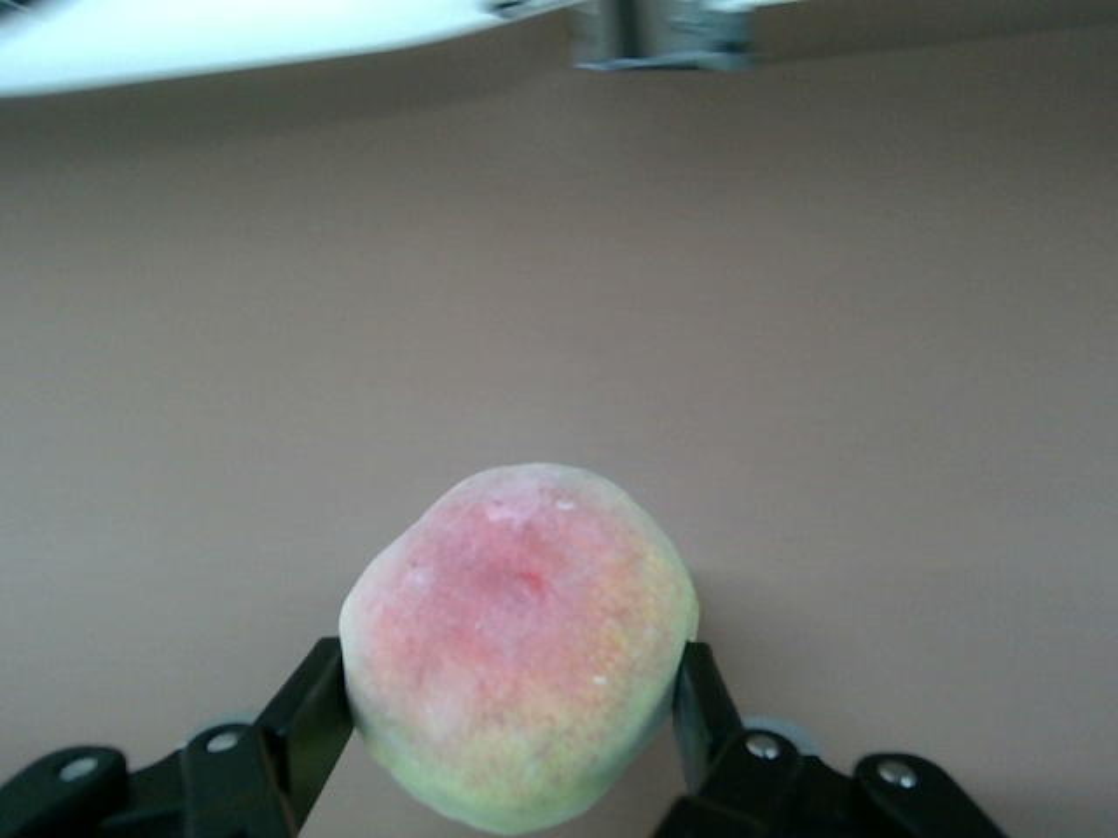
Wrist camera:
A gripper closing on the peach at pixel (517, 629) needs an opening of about 3 in.
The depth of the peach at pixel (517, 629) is 5 in.
